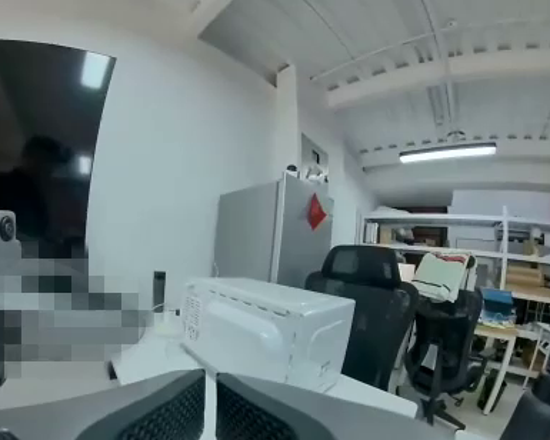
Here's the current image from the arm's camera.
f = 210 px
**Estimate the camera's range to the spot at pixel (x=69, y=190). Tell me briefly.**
Estimated at 40.1cm.

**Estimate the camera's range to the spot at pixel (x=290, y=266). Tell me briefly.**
Estimated at 104.4cm.

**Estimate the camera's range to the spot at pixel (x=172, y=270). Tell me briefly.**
Estimated at 109.1cm.

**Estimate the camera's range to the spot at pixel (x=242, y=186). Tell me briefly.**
Estimated at 154.5cm.

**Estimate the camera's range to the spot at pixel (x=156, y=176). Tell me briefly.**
Estimated at 106.9cm.

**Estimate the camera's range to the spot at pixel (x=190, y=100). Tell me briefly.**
Estimated at 127.4cm.

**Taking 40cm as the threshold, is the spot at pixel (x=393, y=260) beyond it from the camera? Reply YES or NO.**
YES

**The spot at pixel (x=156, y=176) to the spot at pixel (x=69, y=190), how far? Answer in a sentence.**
My estimate is 69.6cm.

